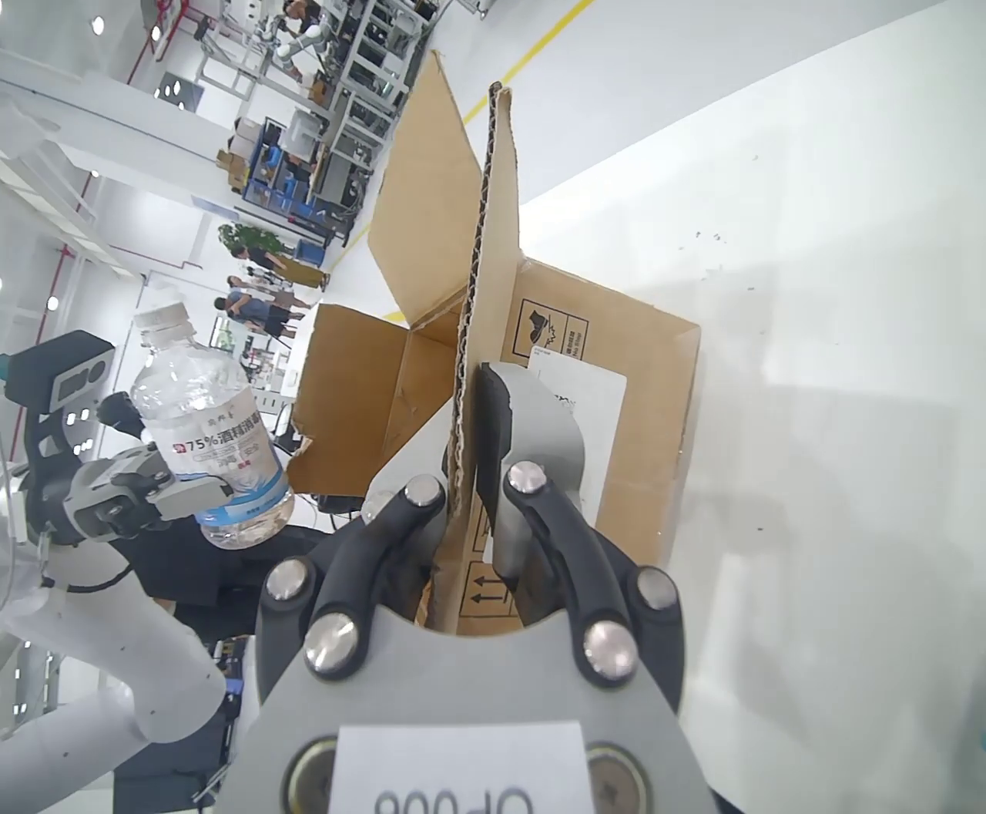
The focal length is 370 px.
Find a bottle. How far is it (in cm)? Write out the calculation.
Location: (193, 397)
Endpoints: (148, 311), (267, 538)
Apparent span = sqrt((267 - 148)**2 + (538 - 311)**2) = 256 px
True span ~ 18.3 cm
Distance = focal length * true span / apparent span = 370 * 18.3 / 256 = 26.4 cm
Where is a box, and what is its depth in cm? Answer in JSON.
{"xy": [474, 301], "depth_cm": 11.7}
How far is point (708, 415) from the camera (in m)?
0.30
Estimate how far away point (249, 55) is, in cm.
432.8
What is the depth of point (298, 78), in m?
4.37
